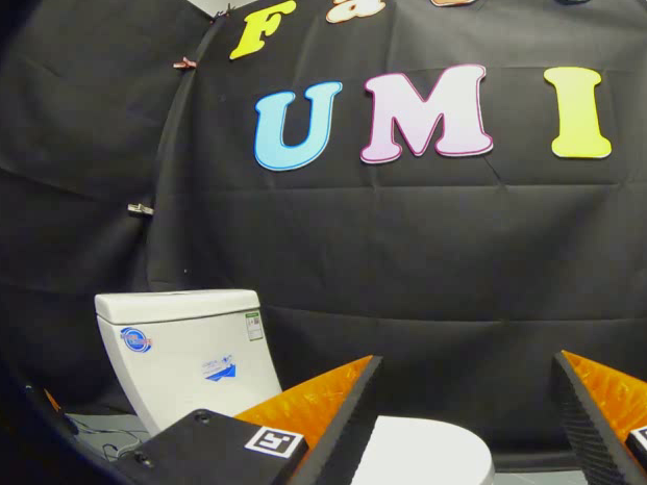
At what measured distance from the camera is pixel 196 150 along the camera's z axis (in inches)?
51.45

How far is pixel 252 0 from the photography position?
141.6 cm

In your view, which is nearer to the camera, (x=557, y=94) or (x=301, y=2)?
(x=557, y=94)

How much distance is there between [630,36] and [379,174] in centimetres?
95.3

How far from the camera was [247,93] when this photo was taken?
1230mm

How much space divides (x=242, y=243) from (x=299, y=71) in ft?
2.326

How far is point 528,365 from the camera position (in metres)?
0.641

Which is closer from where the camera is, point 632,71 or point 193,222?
point 632,71

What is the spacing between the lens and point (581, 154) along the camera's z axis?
0.617 meters

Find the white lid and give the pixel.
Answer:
(418,470)

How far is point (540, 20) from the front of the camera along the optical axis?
2.270 feet

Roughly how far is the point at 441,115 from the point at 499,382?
81.1 centimetres

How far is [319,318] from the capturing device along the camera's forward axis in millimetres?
926

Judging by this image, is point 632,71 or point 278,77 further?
point 278,77

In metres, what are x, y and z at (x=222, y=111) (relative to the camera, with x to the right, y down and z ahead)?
(-0.465, -0.571, 1.281)

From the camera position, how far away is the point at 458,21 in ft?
2.731

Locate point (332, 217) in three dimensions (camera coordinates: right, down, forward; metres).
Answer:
(0.025, -0.079, 0.945)

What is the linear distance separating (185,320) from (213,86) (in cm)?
124.7
